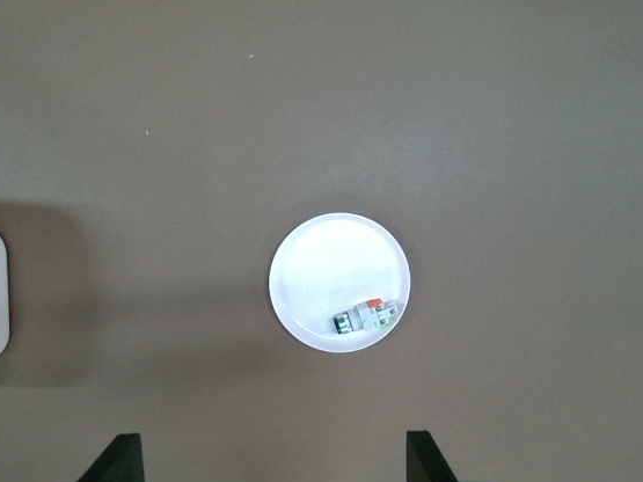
The distance from the fingertips to the pink plate at (320,257) is 17.5 inches.
